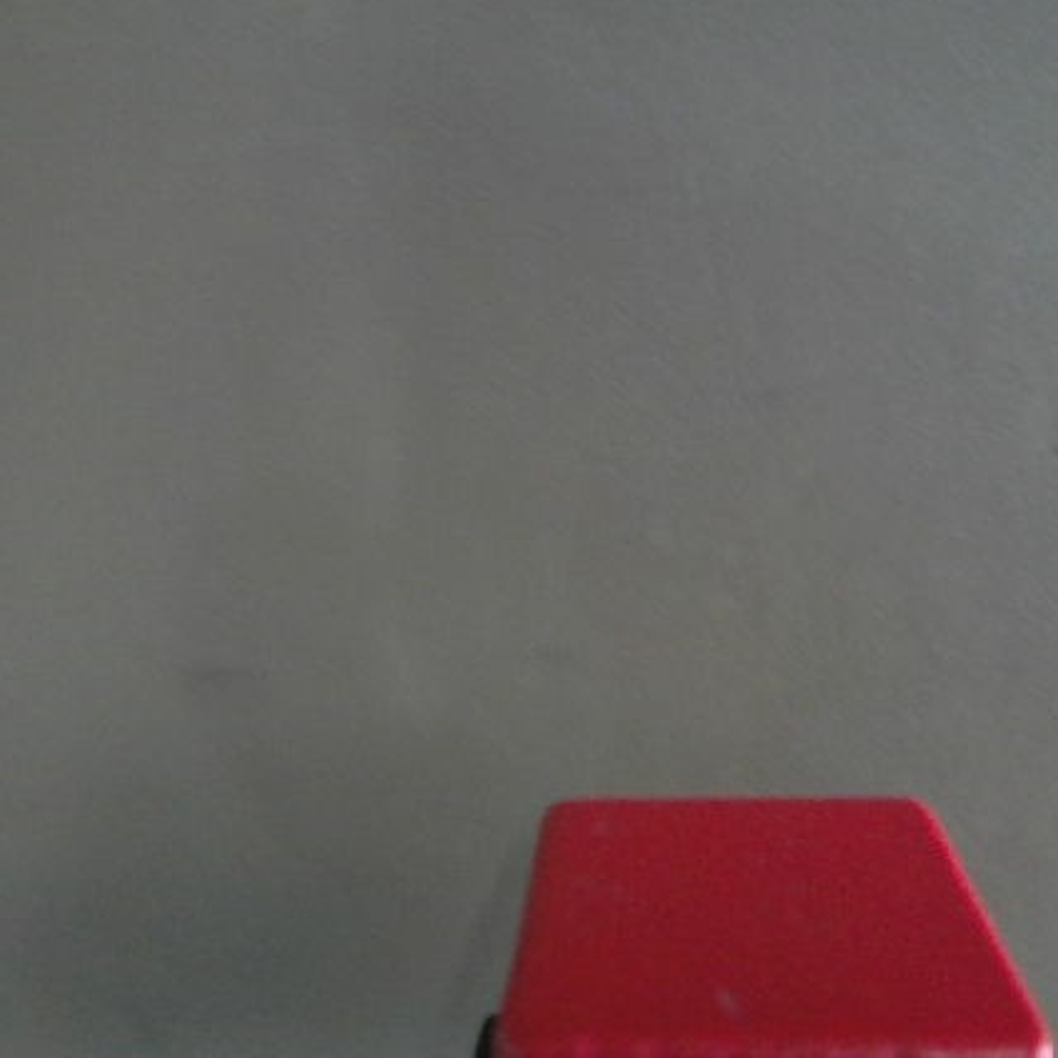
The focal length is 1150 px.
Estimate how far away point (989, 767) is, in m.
0.175
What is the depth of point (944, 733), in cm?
17.4
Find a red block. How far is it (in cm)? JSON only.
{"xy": [693, 927], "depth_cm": 10.2}
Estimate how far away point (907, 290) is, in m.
0.166
